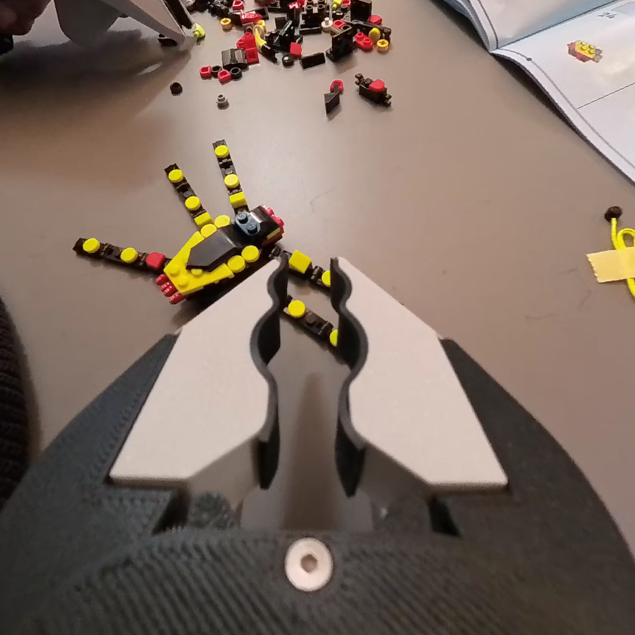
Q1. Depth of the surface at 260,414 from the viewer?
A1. 7.5 cm.

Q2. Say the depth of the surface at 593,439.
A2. 15.9 cm.

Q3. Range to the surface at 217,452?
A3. 6.9 cm.

